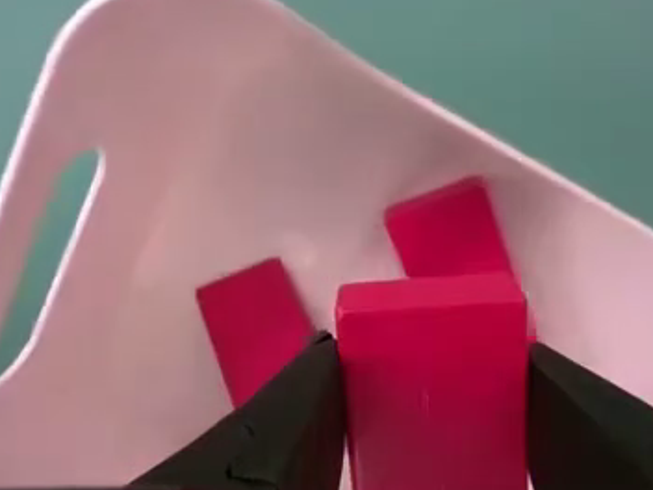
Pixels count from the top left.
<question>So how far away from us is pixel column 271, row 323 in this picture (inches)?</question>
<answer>Estimated at 6.7 in.</answer>
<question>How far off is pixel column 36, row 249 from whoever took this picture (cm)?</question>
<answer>That's 18.0 cm.</answer>
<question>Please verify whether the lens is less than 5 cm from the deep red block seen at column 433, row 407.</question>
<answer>no</answer>
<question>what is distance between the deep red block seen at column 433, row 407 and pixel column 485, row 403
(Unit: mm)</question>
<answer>Straight line: 8 mm.</answer>
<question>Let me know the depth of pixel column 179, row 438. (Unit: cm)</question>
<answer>The camera is 17.5 cm from pixel column 179, row 438.</answer>
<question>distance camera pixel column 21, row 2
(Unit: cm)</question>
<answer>Roughly 16.6 cm.</answer>
